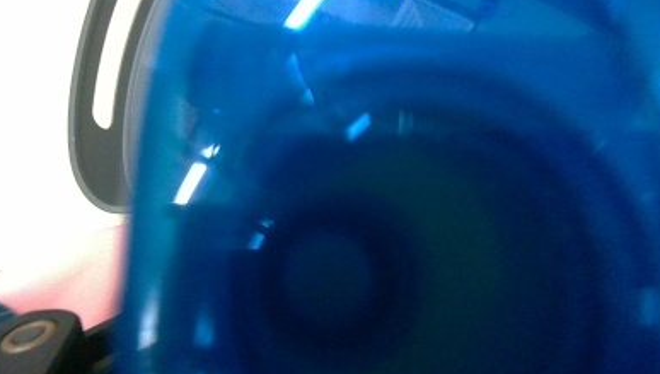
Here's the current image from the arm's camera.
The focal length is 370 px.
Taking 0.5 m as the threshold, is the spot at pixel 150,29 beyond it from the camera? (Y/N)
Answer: N
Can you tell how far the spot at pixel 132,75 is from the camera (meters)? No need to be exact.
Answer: 0.20 m
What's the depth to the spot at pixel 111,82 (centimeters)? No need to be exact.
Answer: 19 cm
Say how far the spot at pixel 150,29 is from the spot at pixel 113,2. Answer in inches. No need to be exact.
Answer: 1 in
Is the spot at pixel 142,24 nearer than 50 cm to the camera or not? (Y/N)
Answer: Y
